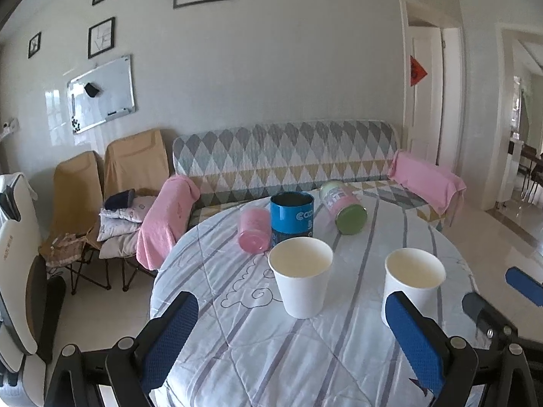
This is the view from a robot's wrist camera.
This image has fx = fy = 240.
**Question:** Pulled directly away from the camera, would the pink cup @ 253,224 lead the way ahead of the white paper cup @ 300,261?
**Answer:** Yes.

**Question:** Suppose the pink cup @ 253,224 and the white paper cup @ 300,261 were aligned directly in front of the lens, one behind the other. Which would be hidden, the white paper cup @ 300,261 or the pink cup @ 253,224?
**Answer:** The pink cup.

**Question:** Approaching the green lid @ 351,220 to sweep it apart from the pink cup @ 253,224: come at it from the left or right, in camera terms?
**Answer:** Left.

